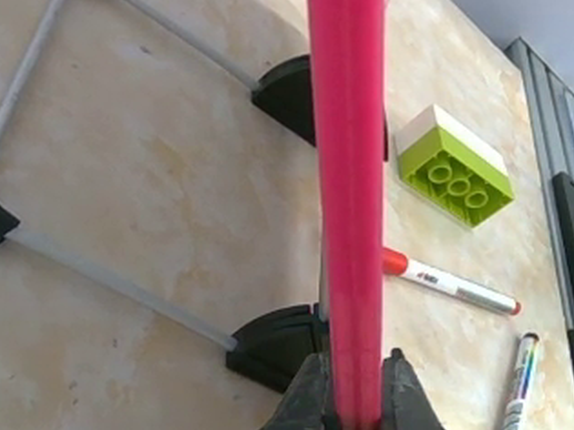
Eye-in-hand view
open gripper how much for the green brick located at 456,170? -> 4 cm
Length of the green brick located at 456,170 (longest side)? -> 8 cm
Find the distance between the green brick located at 456,170 and the camera. -> 45 cm
